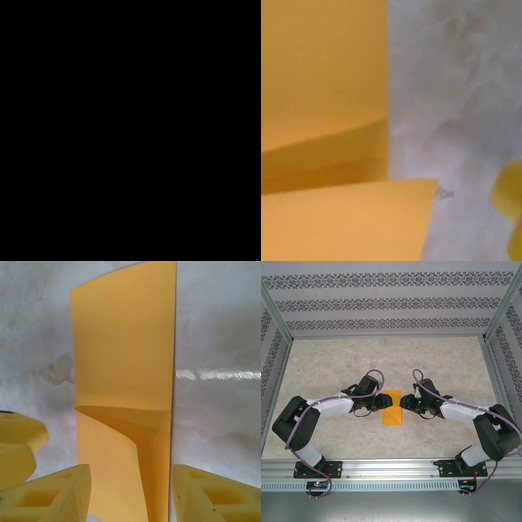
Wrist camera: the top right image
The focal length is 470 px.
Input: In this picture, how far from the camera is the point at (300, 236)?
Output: about 15.0 cm
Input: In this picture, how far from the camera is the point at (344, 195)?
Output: about 16.1 cm
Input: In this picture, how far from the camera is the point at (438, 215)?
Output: about 20.1 cm
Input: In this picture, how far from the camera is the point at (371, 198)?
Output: about 17.1 cm
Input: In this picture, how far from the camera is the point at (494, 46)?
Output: about 21.0 cm
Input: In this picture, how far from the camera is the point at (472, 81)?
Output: about 20.3 cm
